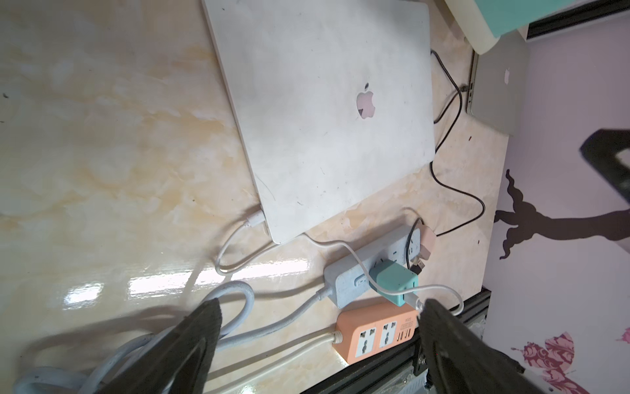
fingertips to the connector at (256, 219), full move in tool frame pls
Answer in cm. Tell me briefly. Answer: Go 5.6 cm left, 2.7 cm down and 11.0 cm forward.
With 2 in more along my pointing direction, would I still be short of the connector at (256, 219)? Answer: yep
